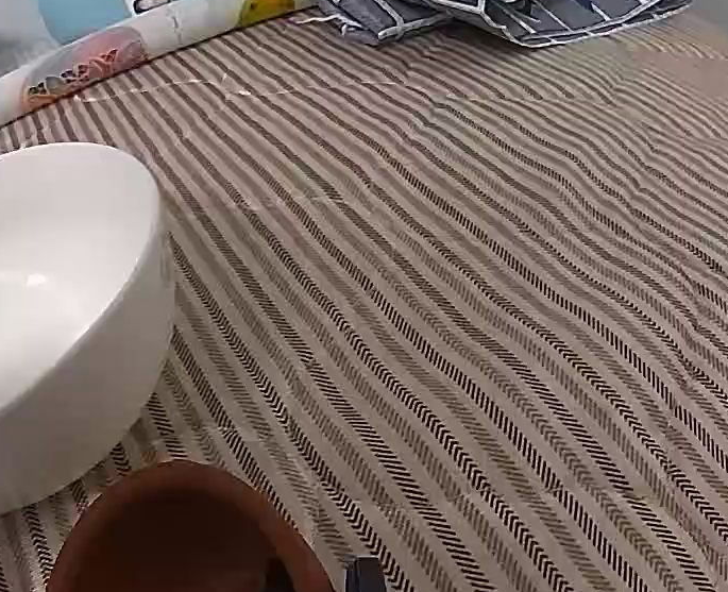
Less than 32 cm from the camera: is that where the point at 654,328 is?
yes
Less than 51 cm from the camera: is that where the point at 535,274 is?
yes
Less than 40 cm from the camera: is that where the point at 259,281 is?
yes
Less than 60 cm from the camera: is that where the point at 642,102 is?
yes
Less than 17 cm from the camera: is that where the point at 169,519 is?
yes
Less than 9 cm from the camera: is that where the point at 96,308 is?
no
